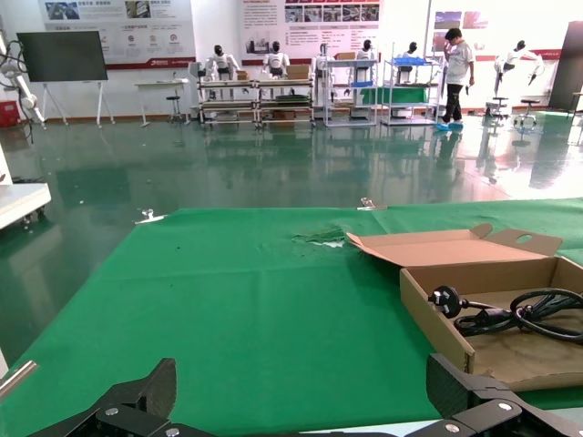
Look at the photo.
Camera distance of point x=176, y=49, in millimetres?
roughly 5577 millimetres
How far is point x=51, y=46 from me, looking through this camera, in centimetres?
roughly 505.4 centimetres
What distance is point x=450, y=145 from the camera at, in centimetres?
roughly 436.6 centimetres
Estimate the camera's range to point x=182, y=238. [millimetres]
roughly 766 millimetres
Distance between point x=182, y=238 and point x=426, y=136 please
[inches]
roughly 184.7 inches
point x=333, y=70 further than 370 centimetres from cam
yes
